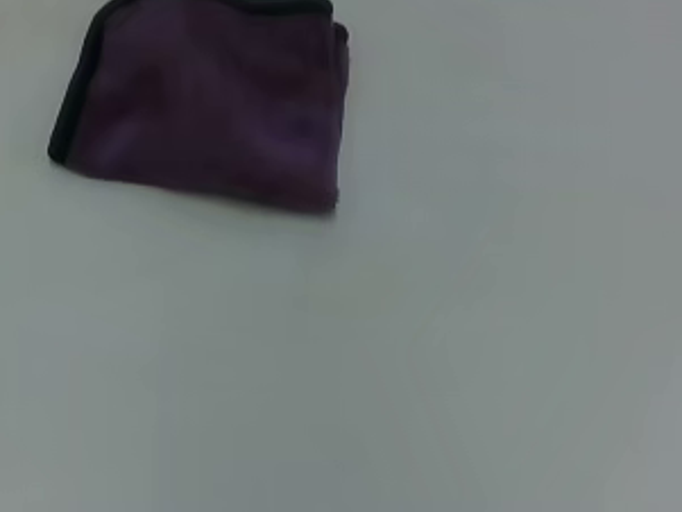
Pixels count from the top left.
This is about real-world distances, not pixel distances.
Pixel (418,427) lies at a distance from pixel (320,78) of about 16.7 cm.
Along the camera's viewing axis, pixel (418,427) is 54.1 cm out.
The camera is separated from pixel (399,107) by 63.0 cm.
